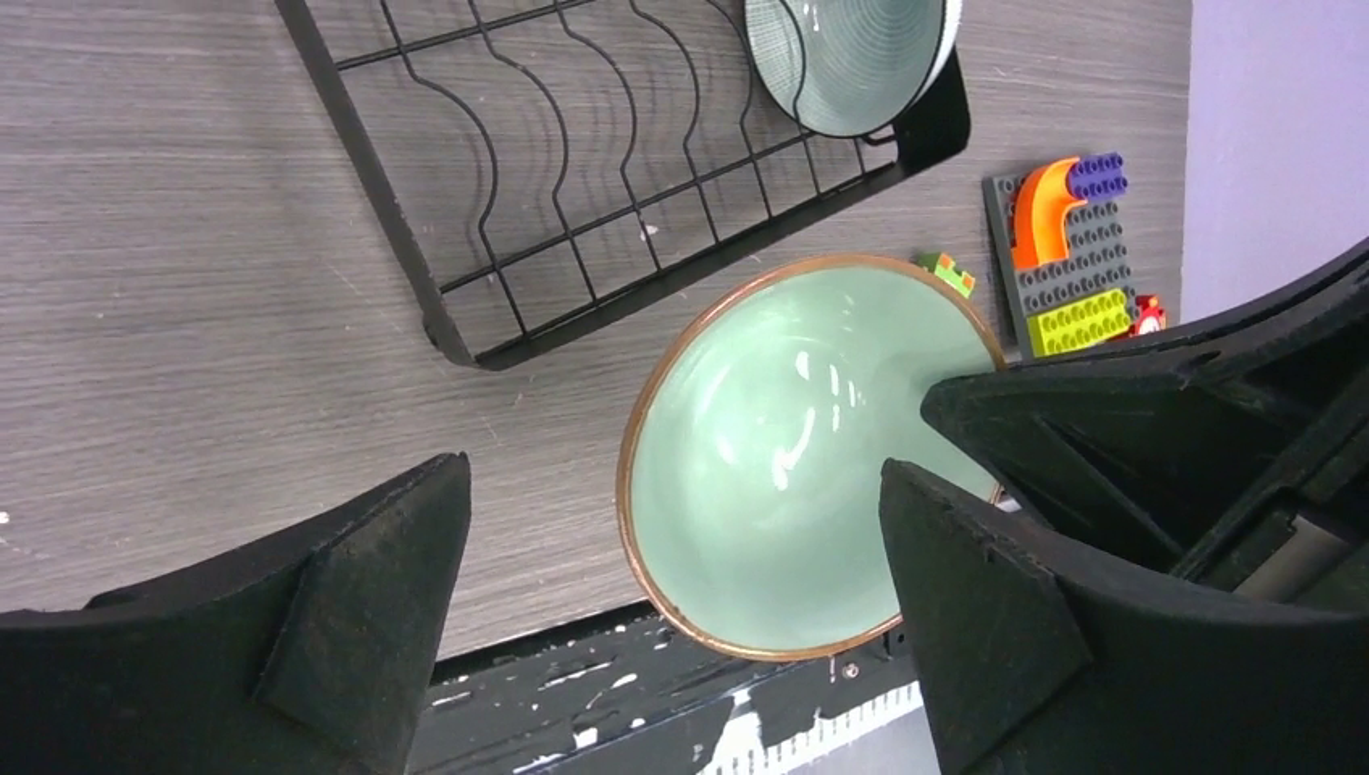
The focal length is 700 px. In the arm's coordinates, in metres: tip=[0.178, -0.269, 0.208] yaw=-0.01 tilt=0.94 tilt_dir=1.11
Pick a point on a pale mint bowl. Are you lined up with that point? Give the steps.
Pale mint bowl: at (777, 407)
Spot straight below the gripper: (615, 457)
Offset right in the picture ≈ 0.061 m
Offset up in the picture ≈ 0.010 m
Picture right, in the arm's axes = (cos(yaw), sin(yaw)) = (cos(-0.01), sin(-0.01)) = (1.000, -0.010)
Picture up, in the arm's axes = (-sin(yaw), cos(yaw)) = (0.010, 1.000)
Move = offset right * picture right + offset up * picture up = 0.061 * (1.000, -0.010) + 0.010 * (0.010, 1.000) = (0.061, 0.009) m
New position = tip + move = (0.178, -0.269) + (0.061, 0.009) = (0.239, -0.260) m
Distance to move = sqrt(0.061^2 + 0.009^2) = 0.062 m
Lined up (within 0.02 m)? 0.062 >= 0.02, so no
